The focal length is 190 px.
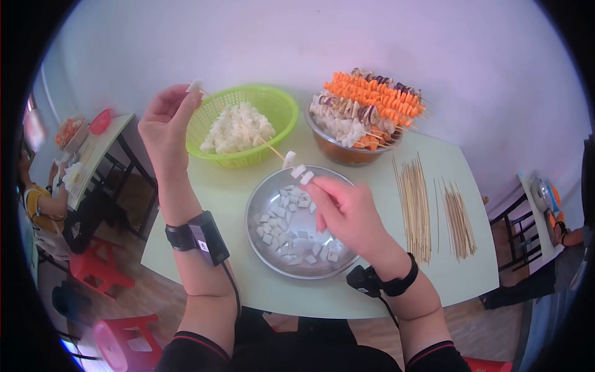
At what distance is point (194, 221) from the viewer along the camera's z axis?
190 millimetres

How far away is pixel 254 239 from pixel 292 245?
0.076 metres

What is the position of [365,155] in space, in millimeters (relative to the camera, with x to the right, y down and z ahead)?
(143, -66, 458)

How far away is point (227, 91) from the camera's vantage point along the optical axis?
48.6cm

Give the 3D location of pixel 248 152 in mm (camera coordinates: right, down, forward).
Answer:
(-123, -62, 385)

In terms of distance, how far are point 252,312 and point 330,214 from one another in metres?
0.415

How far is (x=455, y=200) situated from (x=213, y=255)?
0.626 meters

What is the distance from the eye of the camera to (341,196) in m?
0.209

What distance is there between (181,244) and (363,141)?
36.2 centimetres

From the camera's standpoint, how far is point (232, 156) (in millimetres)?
362

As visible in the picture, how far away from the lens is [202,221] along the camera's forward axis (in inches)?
7.43

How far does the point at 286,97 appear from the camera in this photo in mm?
502

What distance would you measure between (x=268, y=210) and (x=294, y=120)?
0.714ft

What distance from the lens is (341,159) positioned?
1.536 ft

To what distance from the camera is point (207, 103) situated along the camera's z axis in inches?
19.13

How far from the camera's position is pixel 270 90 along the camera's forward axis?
51.5 cm

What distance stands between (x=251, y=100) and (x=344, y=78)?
304 mm

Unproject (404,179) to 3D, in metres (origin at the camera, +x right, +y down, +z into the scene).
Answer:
(0.273, -0.009, 0.488)
